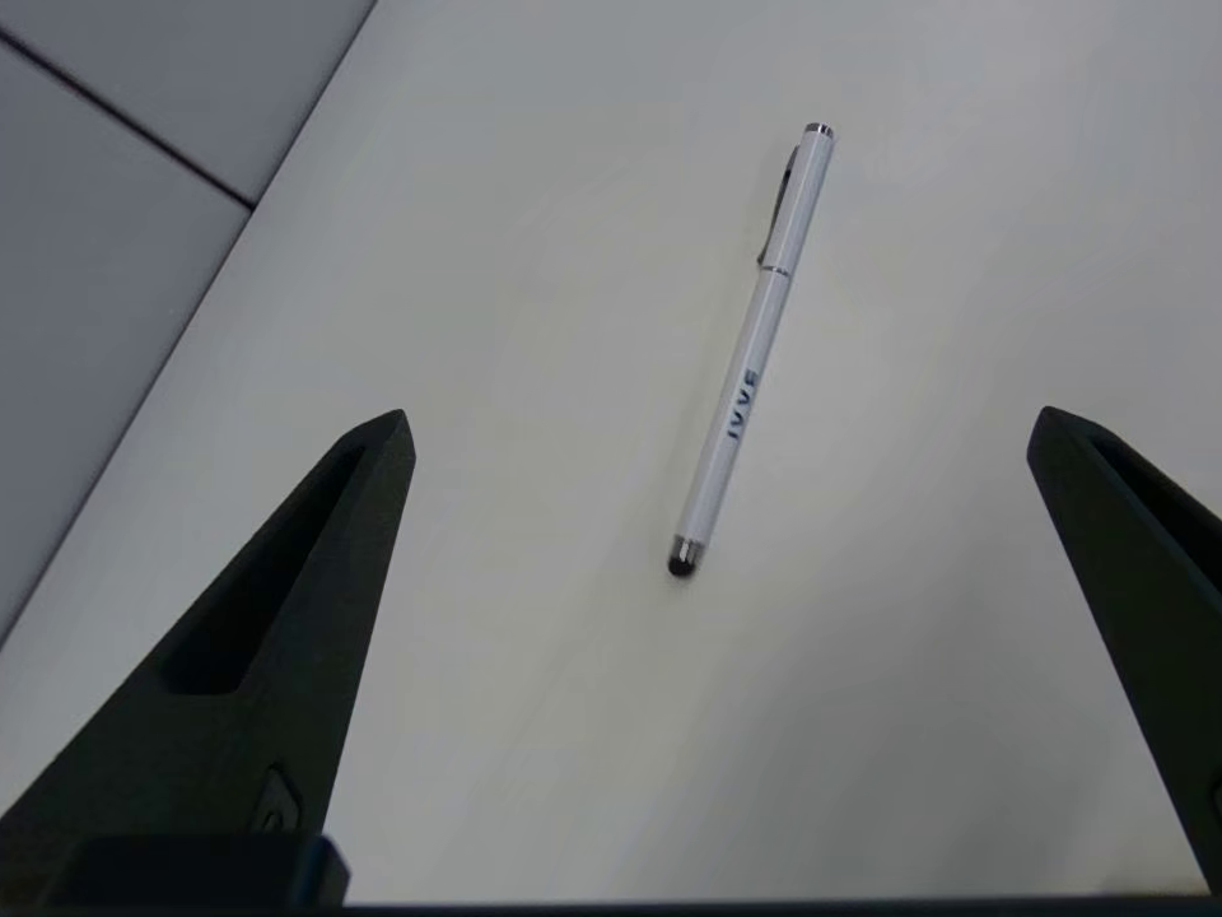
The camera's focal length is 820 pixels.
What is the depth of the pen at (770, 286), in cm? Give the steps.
True size ~ 14.2 cm
Opposite edges: (682, 578), (819, 124)
Size in pixels = sqrt((819 - 682)**2 + (578 - 124)**2) = 474 px
Distance = focal length * true size / size in pixels = 820 * 14.2 / 474 = 24.6 cm
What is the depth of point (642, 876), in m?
0.230
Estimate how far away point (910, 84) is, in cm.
25.3
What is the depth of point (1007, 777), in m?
0.219
